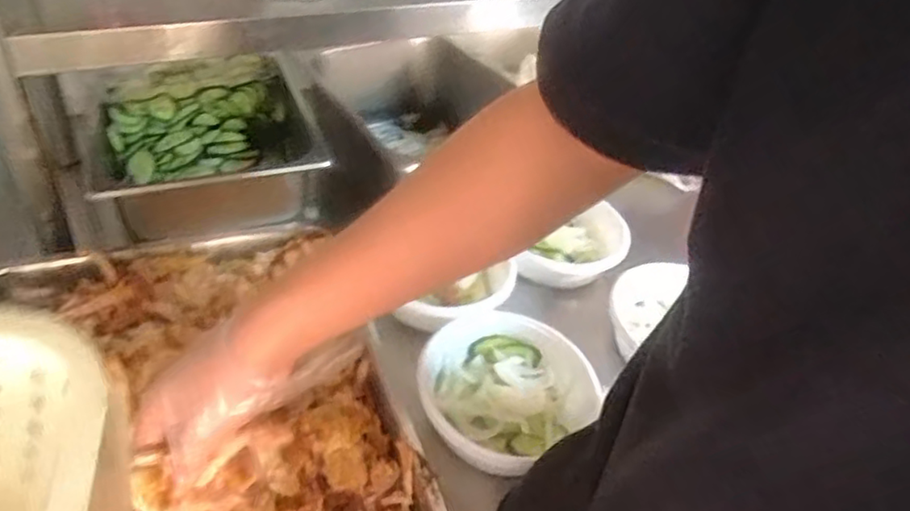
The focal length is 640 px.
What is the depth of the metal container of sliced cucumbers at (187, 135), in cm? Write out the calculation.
Endpoints: (77, 140), (308, 108)
True span ≈ 31.7 cm
Span in the image = √((308 - 77)² + (140 - 108)²) = 233 px
Distance = focal length × true span / span in the image = 640 × 31.7 / 233 = 87.1 cm
